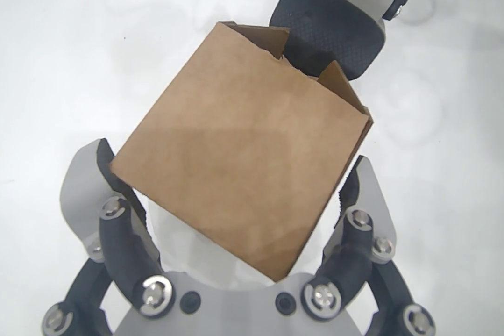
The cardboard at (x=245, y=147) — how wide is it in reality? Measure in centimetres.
approximately 8.4 centimetres
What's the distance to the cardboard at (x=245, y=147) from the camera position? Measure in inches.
approximately 3.6 inches
